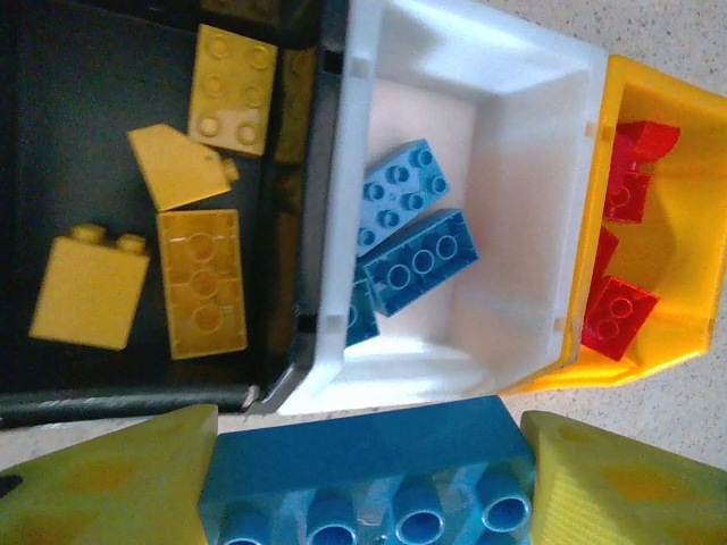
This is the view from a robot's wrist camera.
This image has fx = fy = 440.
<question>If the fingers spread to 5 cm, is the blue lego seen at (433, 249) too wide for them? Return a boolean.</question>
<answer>false</answer>
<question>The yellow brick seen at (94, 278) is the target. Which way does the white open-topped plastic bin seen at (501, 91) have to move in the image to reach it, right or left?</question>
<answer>left</answer>
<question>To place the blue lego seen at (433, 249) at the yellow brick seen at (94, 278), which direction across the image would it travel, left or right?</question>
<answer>left</answer>
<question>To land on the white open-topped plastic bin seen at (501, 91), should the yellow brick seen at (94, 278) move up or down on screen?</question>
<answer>up</answer>
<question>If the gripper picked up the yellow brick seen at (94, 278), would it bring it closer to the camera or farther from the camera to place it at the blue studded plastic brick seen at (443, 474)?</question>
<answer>closer</answer>
